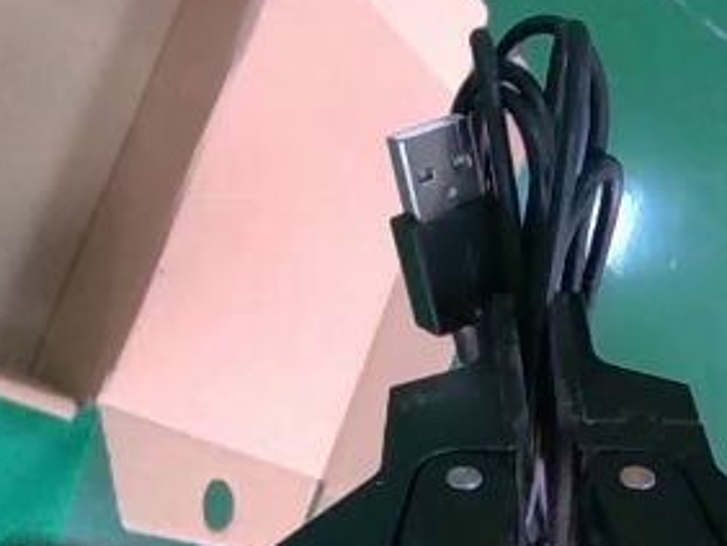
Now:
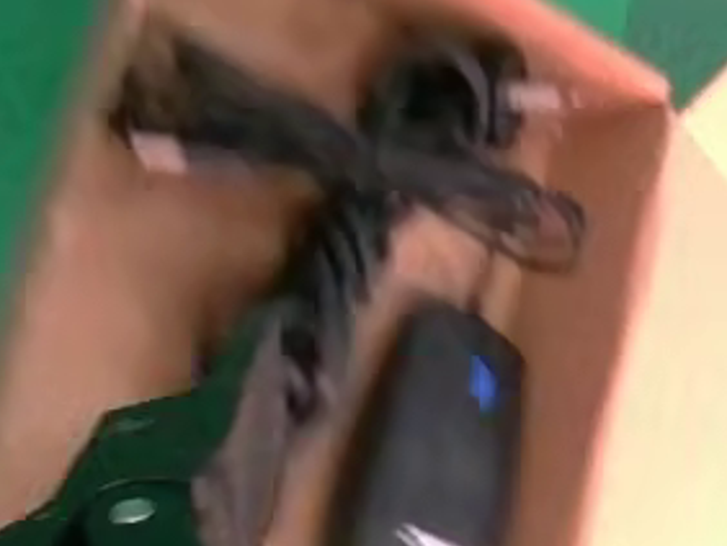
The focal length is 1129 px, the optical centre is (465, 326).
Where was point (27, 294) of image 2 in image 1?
out of view
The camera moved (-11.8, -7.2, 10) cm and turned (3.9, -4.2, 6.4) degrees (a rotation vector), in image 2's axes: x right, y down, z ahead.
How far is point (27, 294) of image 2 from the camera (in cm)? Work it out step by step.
Match in image 1: out of view, so can't triangulate
Depth: about 30.4 cm
